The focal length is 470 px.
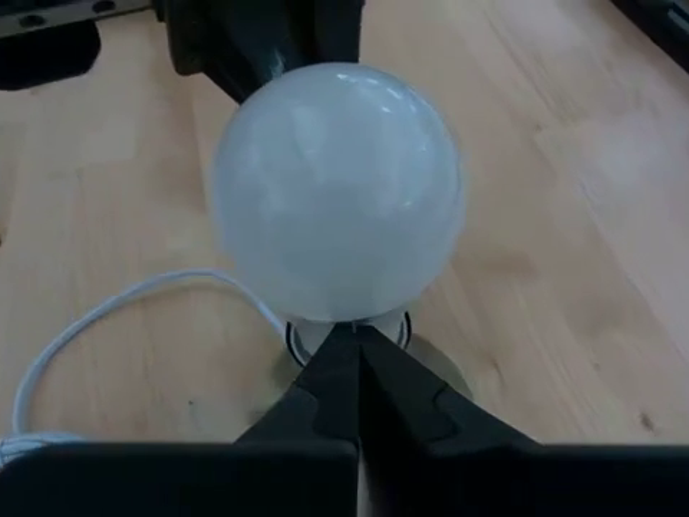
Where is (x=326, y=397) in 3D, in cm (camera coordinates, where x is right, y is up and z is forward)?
(-0.3, -2.1, 7.0)

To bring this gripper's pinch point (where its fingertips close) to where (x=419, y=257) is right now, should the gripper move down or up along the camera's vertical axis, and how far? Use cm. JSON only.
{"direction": "up", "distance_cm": 1.9}

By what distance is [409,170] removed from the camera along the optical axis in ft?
0.35

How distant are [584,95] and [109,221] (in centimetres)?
33.1

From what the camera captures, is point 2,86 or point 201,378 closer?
point 2,86

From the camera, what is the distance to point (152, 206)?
291mm

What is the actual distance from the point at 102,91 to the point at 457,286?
306 millimetres

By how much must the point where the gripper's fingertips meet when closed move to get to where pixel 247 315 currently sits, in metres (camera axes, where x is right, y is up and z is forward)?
(-0.055, -0.012, 0.140)

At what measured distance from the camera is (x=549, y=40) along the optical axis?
36.8 centimetres

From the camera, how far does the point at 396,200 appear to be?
4.16 inches

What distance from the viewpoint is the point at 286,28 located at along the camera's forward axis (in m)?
0.14

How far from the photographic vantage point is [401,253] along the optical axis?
108 millimetres

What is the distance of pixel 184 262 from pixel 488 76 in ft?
0.83

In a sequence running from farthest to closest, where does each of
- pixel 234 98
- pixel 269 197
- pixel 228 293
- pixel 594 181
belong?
pixel 594 181 → pixel 228 293 → pixel 234 98 → pixel 269 197

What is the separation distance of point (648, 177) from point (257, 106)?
0.27m

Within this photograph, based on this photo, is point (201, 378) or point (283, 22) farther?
point (201, 378)

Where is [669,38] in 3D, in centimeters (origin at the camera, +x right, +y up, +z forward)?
(23.2, 15.8, 35.0)

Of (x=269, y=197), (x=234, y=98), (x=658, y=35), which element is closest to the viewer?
(x=269, y=197)

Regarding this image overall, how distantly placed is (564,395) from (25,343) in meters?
0.28

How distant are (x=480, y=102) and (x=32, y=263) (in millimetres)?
312

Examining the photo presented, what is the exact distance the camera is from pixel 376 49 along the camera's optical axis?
36.9 cm

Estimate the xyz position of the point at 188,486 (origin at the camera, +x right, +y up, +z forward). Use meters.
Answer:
(-0.012, -0.017, 0.035)

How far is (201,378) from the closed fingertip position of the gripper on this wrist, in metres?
0.15

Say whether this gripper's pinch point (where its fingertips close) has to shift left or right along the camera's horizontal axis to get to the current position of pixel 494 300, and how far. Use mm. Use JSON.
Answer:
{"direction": "right", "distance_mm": 76}

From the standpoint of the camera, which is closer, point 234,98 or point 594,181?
point 234,98

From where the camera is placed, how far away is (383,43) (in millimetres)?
374

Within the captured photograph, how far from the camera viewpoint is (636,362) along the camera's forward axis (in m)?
0.23
